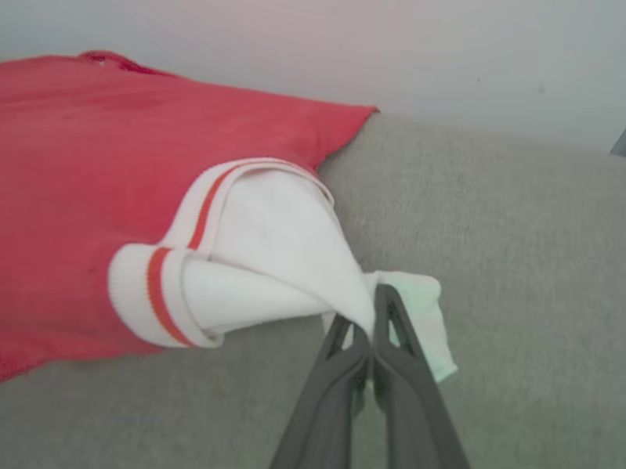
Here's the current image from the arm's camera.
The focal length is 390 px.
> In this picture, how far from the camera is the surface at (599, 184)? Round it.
About 26 centimetres from the camera.
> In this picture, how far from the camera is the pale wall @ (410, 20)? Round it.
About 35 centimetres from the camera.
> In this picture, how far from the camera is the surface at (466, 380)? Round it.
About 19 centimetres from the camera.
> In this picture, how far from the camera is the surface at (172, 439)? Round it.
About 19 centimetres from the camera.
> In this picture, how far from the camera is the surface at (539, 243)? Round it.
About 23 centimetres from the camera.
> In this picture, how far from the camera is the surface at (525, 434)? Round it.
About 17 centimetres from the camera.
